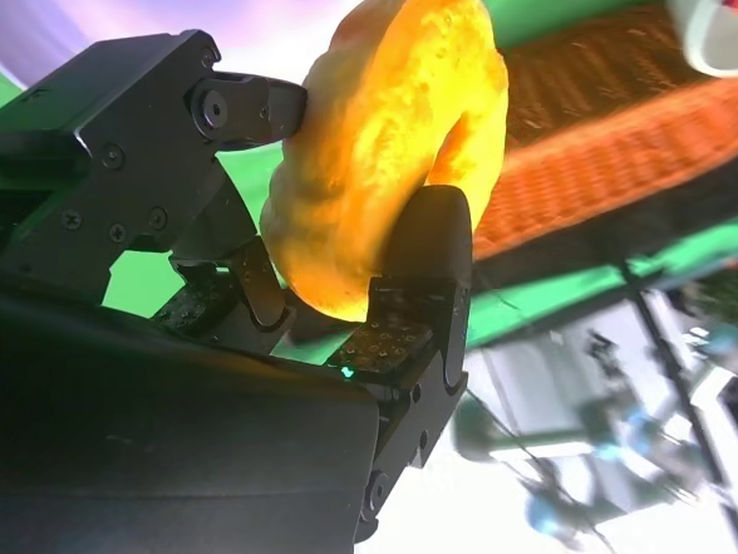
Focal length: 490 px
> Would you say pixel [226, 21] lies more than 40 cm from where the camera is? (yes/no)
no
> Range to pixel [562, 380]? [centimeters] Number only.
158.7
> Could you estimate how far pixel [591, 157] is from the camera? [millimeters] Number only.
408
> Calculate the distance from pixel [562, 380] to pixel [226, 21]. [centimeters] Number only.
160.8
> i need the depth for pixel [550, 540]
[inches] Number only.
67.7
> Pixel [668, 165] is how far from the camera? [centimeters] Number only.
41.1
